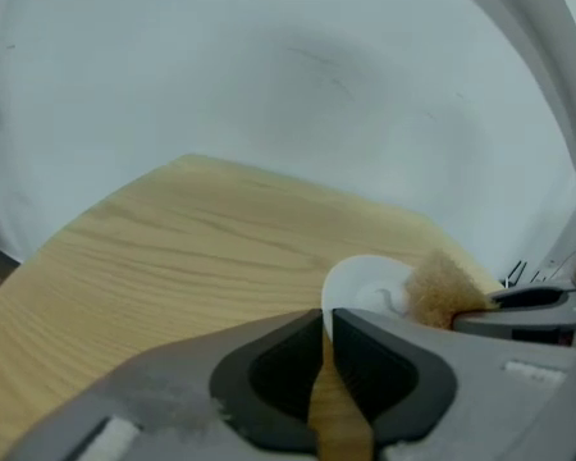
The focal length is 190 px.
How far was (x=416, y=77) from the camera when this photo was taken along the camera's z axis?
0.268 meters

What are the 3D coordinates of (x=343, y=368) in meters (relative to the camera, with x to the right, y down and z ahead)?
(0.028, 0.078, 0.095)

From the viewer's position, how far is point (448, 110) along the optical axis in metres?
0.300

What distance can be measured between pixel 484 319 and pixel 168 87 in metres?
0.524

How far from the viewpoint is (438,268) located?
0.405ft

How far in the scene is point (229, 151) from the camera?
354mm

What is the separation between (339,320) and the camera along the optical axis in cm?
9.7

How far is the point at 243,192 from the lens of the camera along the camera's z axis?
0.895ft

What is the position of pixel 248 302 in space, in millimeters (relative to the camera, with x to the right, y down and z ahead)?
(-29, 52, 138)

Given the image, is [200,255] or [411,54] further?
[411,54]

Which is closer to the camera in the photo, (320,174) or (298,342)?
(298,342)

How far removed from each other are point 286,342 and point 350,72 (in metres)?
0.406

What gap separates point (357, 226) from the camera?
27.5 centimetres

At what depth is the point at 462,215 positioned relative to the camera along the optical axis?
18.07 inches

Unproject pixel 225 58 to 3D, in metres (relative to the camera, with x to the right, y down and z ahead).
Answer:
(-0.120, -0.289, 0.261)

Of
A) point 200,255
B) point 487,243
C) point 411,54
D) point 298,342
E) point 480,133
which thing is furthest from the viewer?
point 487,243

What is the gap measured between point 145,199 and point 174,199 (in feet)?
0.110

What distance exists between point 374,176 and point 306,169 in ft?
0.505

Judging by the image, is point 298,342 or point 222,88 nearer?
point 298,342

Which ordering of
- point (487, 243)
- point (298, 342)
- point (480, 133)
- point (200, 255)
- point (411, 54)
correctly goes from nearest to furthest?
point (298, 342) → point (200, 255) → point (411, 54) → point (480, 133) → point (487, 243)

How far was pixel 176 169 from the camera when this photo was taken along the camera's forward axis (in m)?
0.277

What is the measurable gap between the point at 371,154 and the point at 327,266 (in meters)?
0.296

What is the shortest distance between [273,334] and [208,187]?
0.228 m
